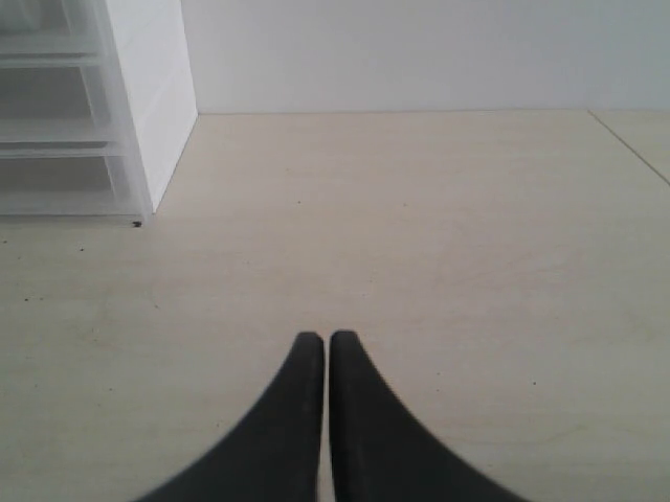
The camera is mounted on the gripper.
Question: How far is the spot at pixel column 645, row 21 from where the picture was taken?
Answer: 61.1cm.

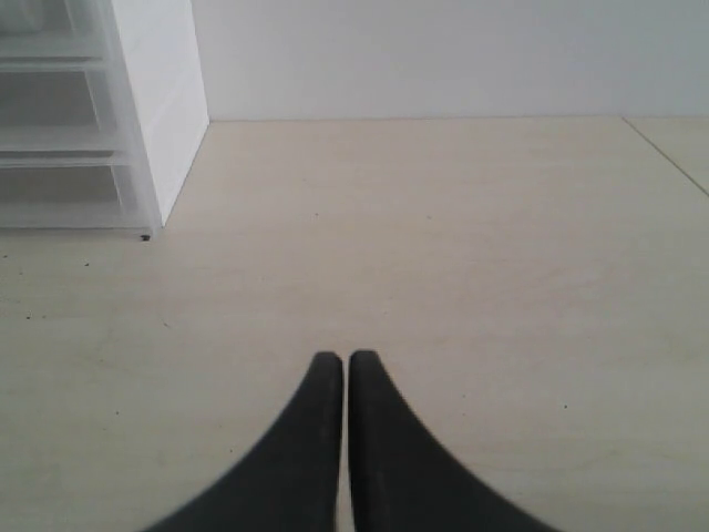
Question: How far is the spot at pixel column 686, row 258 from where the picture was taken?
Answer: 44.5cm.

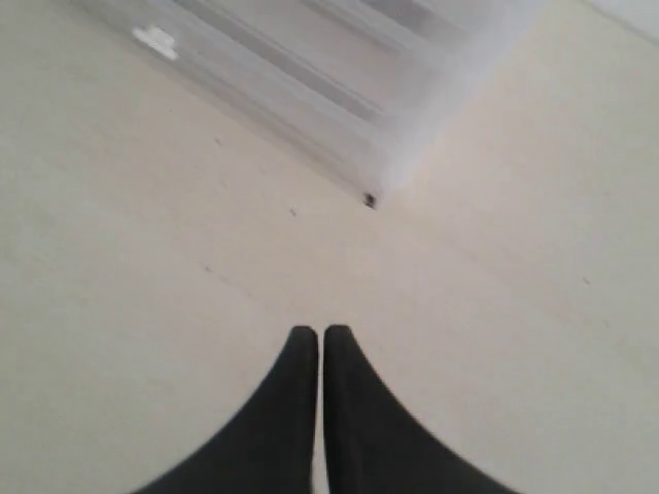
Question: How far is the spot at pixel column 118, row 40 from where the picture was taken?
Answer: 34.8cm.

